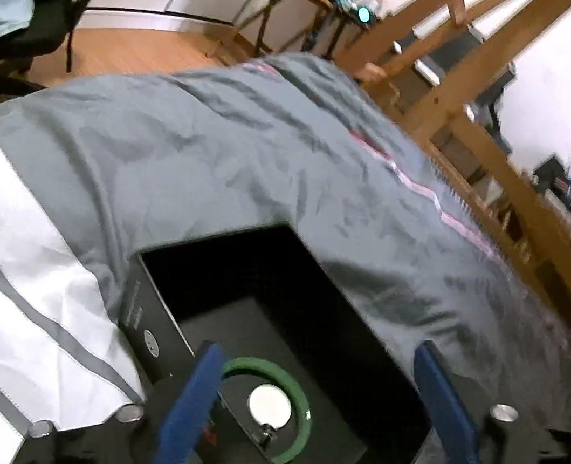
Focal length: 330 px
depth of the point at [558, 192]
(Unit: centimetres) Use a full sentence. The estimated depth of the point at [558, 192] from the camera is 105.1 centimetres.
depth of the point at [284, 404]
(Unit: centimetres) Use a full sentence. The estimated depth of the point at [284, 404] from the camera is 19.8 centimetres.
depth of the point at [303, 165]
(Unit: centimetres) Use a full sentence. The estimated depth of the point at [303, 165] from the camera is 37.5 centimetres.
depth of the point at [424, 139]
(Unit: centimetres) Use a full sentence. The estimated depth of the point at [424, 139] from the camera is 83.9 centimetres.
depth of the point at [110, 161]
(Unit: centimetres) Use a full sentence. The estimated depth of the point at [110, 161] from the camera is 21.9 centimetres.
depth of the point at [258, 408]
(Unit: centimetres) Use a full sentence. The estimated depth of the point at [258, 408] from the camera is 18.8 centimetres.
